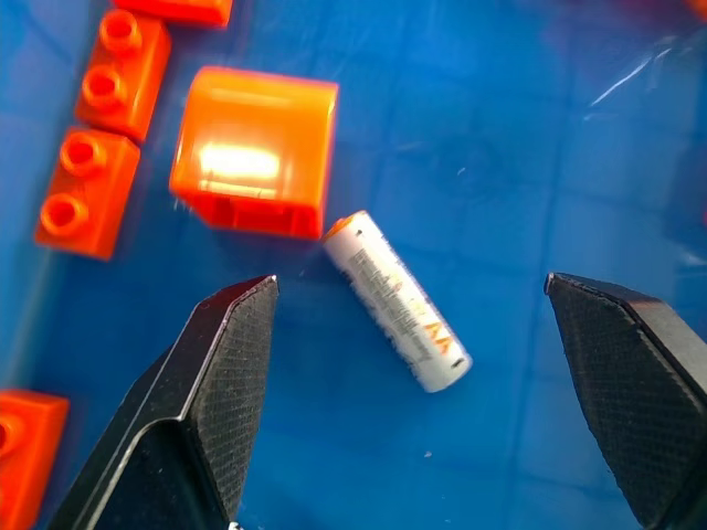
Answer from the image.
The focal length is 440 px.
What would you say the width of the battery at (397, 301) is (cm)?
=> 1.6
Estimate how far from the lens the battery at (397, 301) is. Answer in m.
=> 0.122
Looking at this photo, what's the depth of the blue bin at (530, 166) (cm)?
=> 14.6
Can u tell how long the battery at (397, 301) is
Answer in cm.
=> 5.6
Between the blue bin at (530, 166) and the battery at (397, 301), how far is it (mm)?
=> 69
